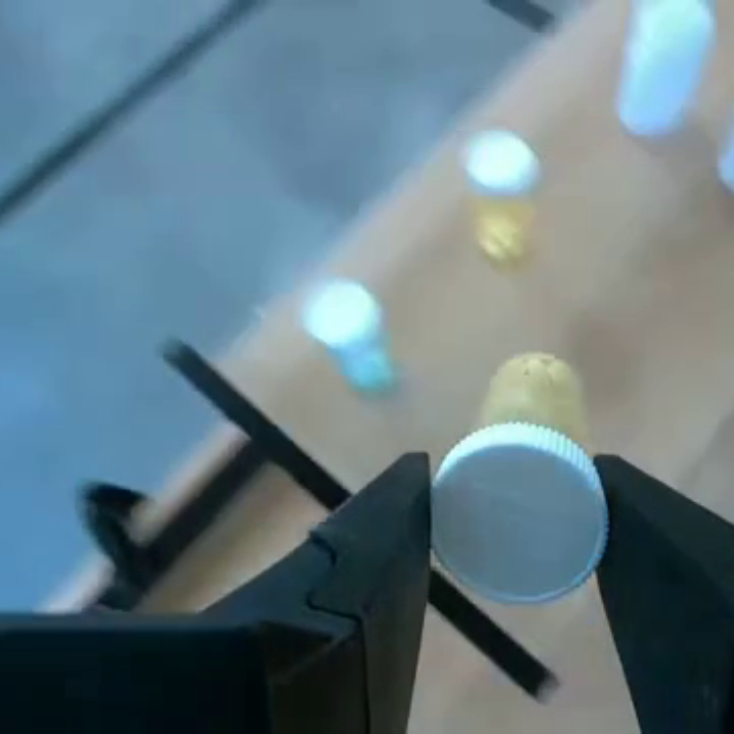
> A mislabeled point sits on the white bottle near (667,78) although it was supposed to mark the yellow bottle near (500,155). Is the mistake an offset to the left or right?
right
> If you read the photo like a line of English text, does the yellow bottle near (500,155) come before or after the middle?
after
